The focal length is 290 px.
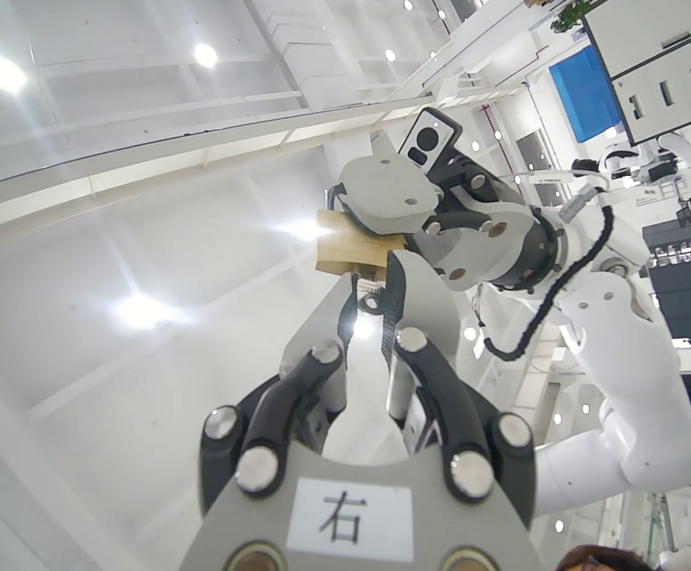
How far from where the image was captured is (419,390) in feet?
0.260

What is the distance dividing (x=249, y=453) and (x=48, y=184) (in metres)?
3.016

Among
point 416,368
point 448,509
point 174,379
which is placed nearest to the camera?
point 448,509

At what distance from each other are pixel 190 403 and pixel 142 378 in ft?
1.467

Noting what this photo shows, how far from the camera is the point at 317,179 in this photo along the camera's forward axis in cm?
355.9

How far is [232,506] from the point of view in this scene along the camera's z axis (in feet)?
0.179

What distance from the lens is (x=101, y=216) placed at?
2374mm

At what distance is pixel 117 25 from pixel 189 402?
11.662 ft

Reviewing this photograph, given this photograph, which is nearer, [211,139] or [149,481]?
[149,481]

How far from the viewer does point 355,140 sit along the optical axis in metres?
3.733

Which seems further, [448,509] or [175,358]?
[175,358]

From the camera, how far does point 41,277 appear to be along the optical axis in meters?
2.128

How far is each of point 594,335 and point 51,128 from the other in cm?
358.0

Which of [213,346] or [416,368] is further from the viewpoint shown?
[213,346]

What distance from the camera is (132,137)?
8.478ft

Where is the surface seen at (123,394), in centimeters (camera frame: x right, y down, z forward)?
(-173.5, 84.9, 229.2)

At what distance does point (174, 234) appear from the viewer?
268.3 centimetres

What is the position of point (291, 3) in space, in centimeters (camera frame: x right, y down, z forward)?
(-64.7, -340.7, 323.9)

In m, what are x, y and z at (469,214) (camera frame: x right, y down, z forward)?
(0.063, -0.036, 0.141)

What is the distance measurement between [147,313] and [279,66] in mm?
3153

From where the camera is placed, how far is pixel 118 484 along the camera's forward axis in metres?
2.189

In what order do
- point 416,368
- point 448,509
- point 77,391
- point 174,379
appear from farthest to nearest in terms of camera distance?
1. point 174,379
2. point 77,391
3. point 416,368
4. point 448,509

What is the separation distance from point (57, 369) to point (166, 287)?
3.193ft
